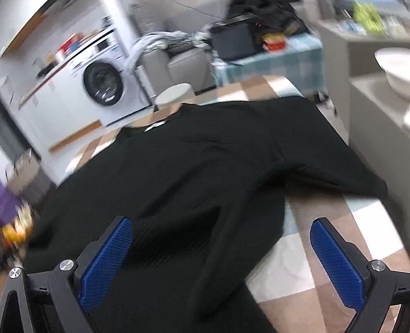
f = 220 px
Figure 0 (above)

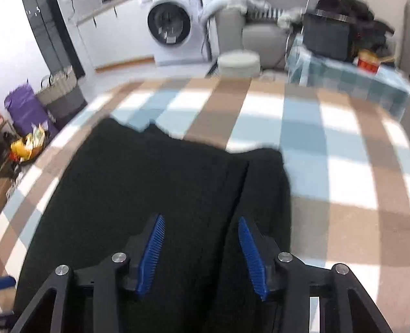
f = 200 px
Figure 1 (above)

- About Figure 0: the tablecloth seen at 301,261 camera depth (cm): 17.7
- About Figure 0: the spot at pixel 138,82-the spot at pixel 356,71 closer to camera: spot at pixel 356,71
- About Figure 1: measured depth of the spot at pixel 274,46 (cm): 131.7
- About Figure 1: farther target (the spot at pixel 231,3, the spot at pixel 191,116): spot at pixel 231,3
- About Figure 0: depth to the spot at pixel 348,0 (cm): 146.0
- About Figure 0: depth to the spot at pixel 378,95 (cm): 22.3
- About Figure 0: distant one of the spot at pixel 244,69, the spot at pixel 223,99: spot at pixel 244,69
